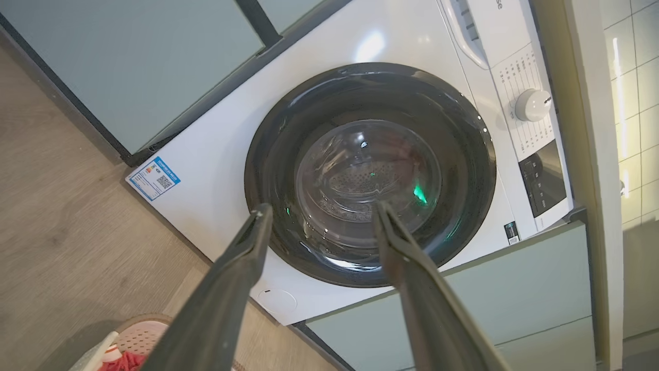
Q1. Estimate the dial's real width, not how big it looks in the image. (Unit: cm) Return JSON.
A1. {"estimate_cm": 6.1}

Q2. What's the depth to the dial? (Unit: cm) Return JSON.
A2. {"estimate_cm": 41.8}

